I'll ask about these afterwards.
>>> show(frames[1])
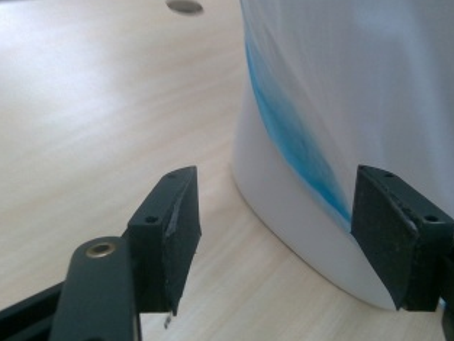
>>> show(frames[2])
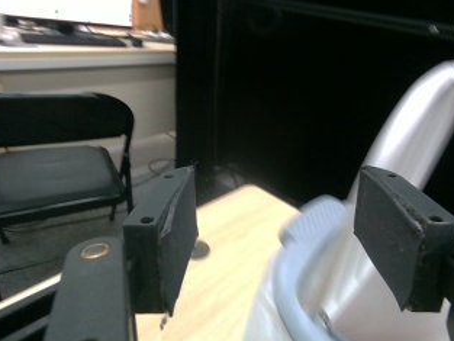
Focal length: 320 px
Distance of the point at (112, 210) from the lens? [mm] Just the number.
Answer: 1655
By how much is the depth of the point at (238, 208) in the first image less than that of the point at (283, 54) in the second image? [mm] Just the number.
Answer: 1025
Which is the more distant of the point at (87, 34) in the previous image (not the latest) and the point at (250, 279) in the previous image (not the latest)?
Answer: point at (87, 34) in the previous image (not the latest)
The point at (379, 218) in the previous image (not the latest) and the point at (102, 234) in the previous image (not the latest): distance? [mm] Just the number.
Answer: 167
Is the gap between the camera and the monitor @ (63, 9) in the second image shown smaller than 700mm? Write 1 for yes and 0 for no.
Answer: 0
